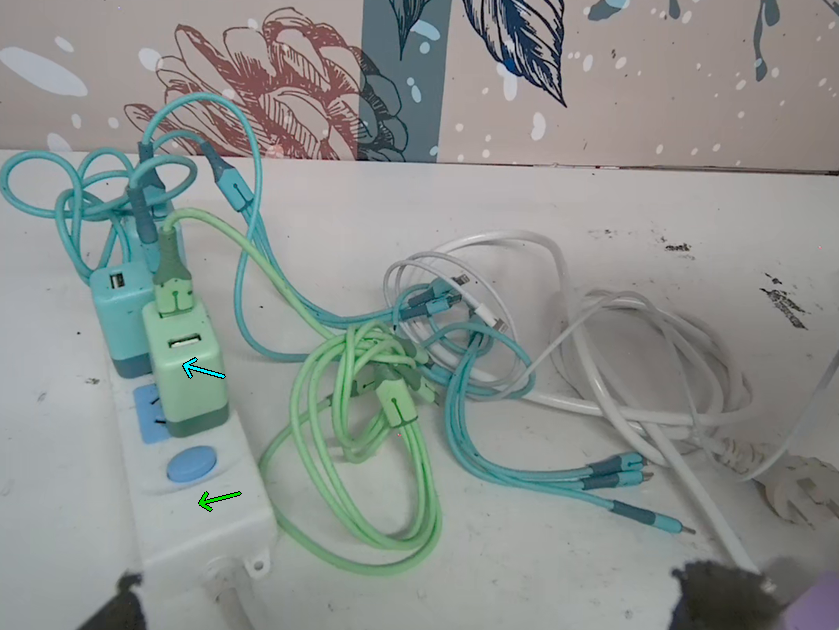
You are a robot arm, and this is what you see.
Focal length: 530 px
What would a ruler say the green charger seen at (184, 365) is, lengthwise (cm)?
8 centimeters

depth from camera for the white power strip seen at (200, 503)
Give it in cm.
21 centimeters

